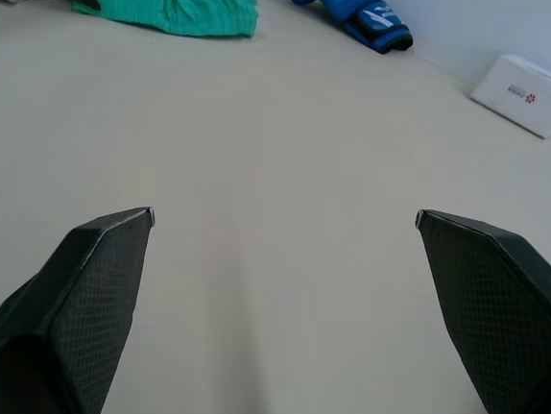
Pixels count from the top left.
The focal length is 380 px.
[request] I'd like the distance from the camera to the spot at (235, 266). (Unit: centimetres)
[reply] around 18.4 cm
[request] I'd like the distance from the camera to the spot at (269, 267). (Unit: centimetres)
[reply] around 19.0 cm
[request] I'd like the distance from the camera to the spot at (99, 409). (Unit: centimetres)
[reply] around 6.6 cm
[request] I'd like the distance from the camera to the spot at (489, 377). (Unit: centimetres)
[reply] around 7.0 cm
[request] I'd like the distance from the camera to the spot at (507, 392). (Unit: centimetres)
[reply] around 6.5 cm
